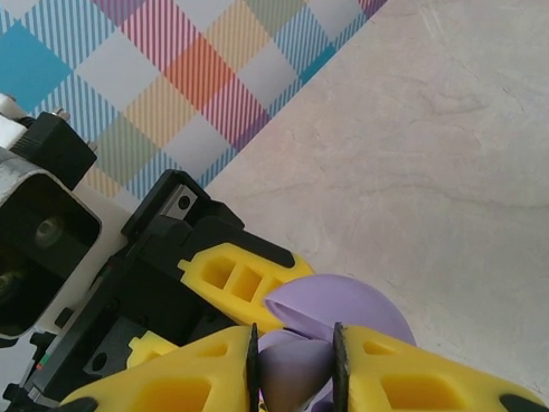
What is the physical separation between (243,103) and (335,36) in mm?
217

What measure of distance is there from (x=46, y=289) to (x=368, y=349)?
10.0cm

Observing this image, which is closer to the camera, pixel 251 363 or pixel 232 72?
pixel 251 363

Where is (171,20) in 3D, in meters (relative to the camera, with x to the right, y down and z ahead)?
(-0.154, -0.277, 0.648)

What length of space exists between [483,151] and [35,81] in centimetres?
57.5

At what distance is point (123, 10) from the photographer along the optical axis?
2.010 feet

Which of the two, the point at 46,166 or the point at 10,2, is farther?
the point at 10,2

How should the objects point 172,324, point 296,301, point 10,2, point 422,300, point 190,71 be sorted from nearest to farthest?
point 296,301 → point 172,324 → point 422,300 → point 10,2 → point 190,71

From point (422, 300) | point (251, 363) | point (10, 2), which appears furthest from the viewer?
point (10, 2)

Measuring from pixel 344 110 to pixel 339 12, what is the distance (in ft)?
0.86

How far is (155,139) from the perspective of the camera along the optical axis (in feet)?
2.33

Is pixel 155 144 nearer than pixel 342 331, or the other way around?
pixel 342 331

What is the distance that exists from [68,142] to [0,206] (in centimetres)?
3.1

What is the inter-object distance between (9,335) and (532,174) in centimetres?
41.4

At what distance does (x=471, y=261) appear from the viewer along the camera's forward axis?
38.0 centimetres

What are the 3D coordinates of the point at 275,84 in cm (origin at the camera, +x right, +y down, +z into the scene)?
(0.2, -21.5, 77.0)

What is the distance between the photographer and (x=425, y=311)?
380 mm

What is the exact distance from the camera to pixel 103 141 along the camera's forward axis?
2.209ft

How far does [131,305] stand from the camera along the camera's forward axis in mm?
162

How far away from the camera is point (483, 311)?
0.35m

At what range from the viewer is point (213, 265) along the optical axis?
5.93 inches

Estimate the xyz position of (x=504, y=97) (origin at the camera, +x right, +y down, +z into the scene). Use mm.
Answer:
(250, -117, 461)

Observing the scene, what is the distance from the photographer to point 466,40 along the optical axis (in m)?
0.55
